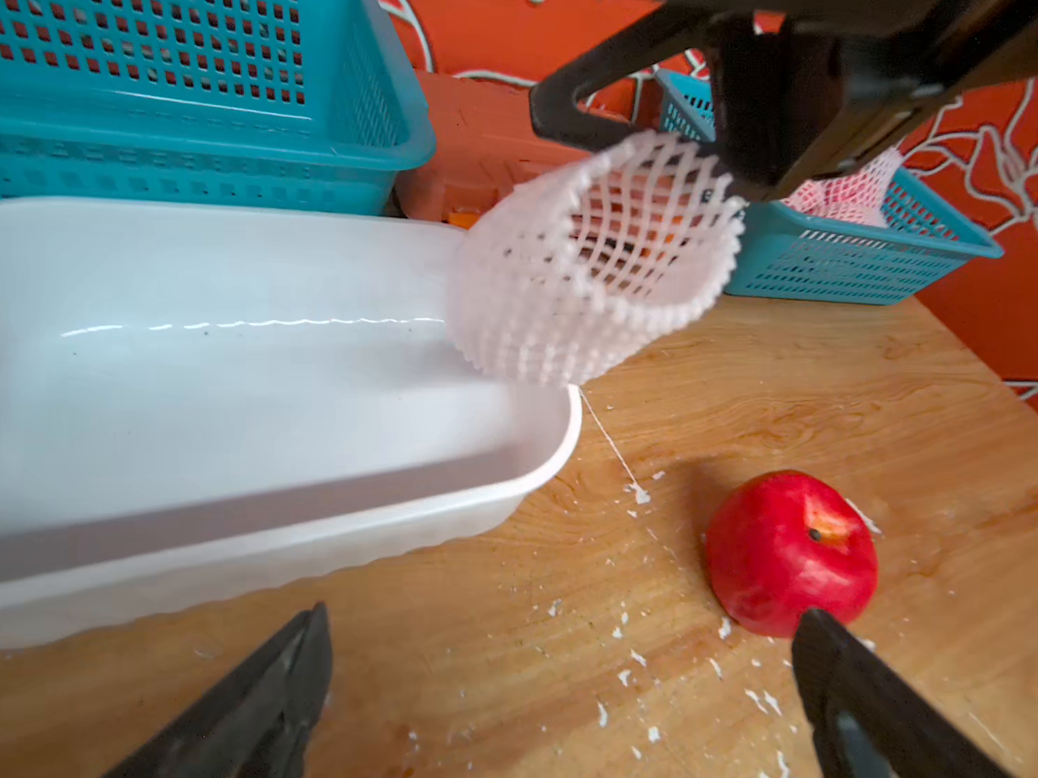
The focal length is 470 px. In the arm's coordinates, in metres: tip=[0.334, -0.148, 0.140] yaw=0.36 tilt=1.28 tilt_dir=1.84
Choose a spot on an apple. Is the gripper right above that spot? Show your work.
Apple: pixel (793, 553)
Going straight down, the gripper lands at: (469, 746)
Offset right in the image ≈ 0.127 m
Offset up in the image ≈ 0.063 m
Image right, in the arm's axes = (cos(yaw), sin(yaw)) = (cos(0.36), sin(0.36)) = (0.936, 0.352)
Image up, in the arm's axes = (-sin(yaw), cos(yaw)) = (-0.352, 0.936)
Move = offset right × image right + offset up × image up = 0.127 × (0.936, 0.352) + 0.063 × (-0.352, 0.936) = (0.097, 0.104) m
Goal = tip + move = (0.334, -0.148) + (0.097, 0.104) = (0.431, -0.044) m
Length of the move = √(0.097² + 0.104²) = 0.142 m
Lined up (within 0.02 m)? 0.142 ≥ 0.02, so no
